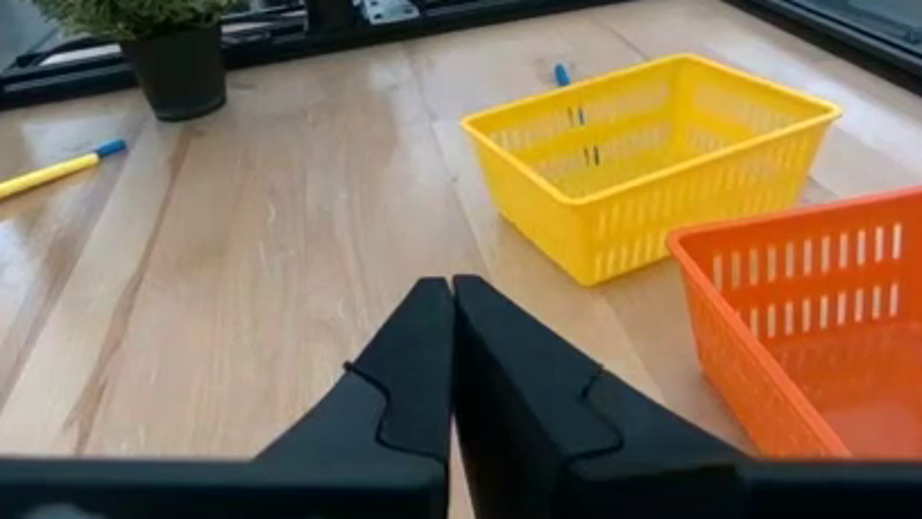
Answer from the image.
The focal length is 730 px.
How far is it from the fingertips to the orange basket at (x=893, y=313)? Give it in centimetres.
26.6 centimeters.

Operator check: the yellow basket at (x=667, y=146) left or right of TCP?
Right.

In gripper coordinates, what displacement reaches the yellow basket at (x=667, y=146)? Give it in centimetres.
16.3 centimeters right, 7.9 centimeters down, 31.9 centimeters forward.

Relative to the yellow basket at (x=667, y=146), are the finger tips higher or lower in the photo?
Lower.

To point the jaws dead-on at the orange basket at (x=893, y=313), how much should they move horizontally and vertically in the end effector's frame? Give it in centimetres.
19.5 centimeters right, 9.5 centimeters down.

